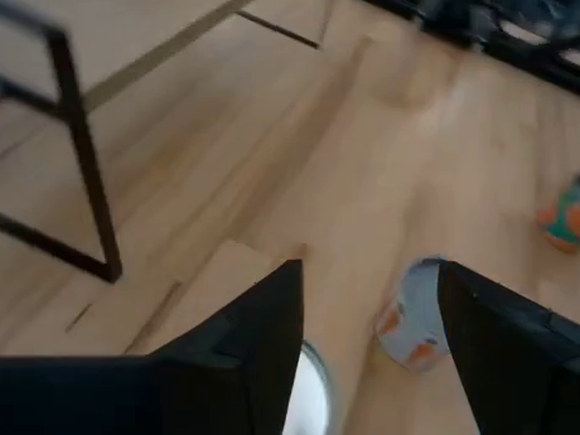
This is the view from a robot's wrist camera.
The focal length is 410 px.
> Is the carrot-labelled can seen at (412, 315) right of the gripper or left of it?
right
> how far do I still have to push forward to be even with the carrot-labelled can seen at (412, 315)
141mm
